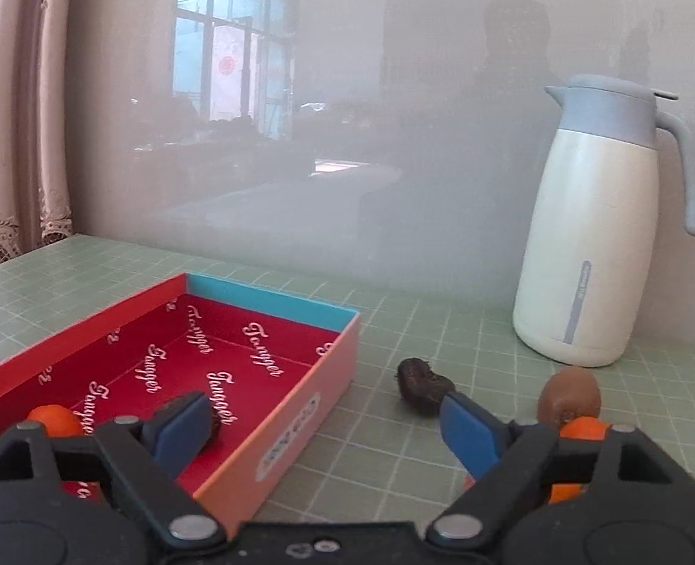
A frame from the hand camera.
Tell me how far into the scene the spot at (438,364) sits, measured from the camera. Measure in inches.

14.6 in

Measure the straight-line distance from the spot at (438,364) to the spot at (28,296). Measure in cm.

44.8 cm

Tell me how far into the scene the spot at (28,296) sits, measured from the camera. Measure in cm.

42.1 cm

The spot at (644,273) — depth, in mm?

349 mm

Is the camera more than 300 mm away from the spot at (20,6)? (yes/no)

yes

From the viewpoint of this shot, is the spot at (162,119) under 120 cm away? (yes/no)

yes

